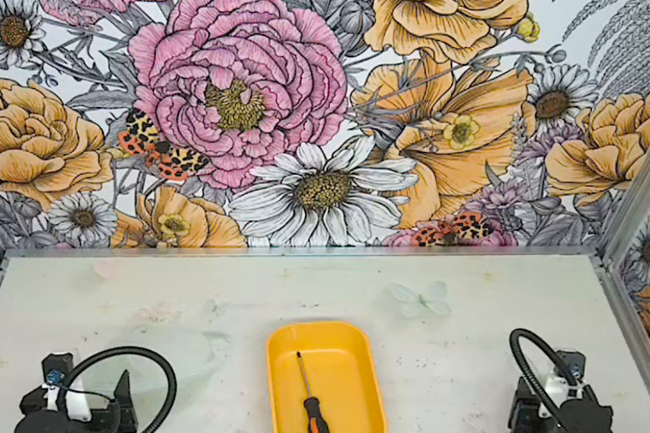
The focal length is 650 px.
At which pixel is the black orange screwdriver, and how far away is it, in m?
(319, 431), 0.959 m
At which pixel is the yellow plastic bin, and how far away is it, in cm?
(341, 364), 107.6 cm
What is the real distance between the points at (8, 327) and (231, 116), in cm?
52.4
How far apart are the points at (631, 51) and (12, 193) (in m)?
1.04
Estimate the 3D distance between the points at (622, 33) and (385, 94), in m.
0.35
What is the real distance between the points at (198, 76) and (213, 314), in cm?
39.5
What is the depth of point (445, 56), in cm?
98.2
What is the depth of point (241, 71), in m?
1.00
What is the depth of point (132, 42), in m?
0.96
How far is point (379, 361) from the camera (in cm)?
109.4
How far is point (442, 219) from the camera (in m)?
1.24
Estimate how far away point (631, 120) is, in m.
1.07
